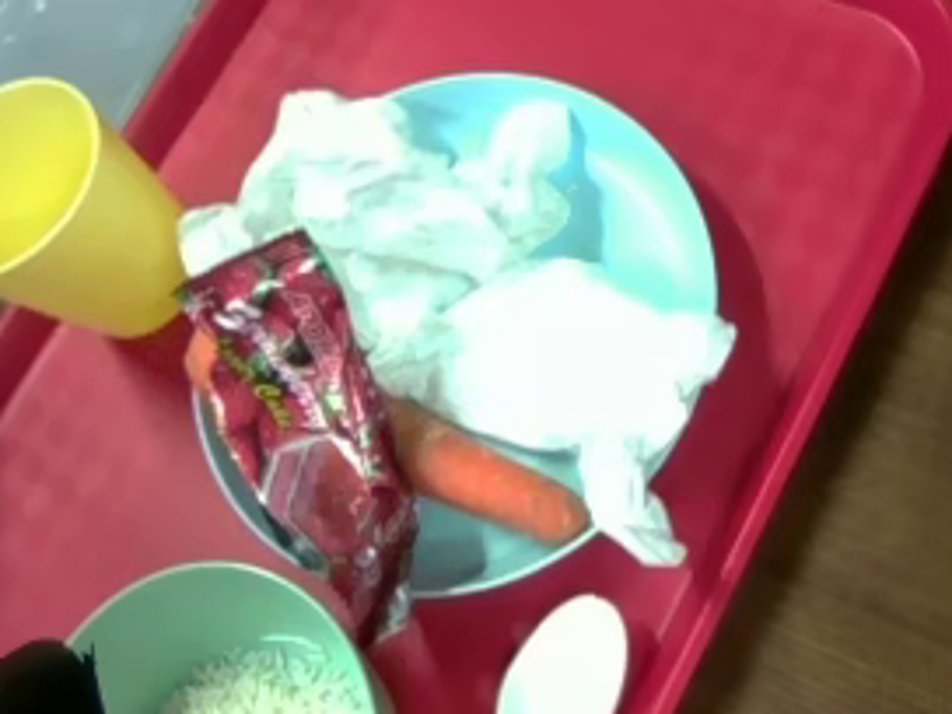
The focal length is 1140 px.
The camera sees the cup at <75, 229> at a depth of 367 mm.
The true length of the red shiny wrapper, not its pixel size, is 123 mm.
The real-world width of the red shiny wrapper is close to 50 mm.
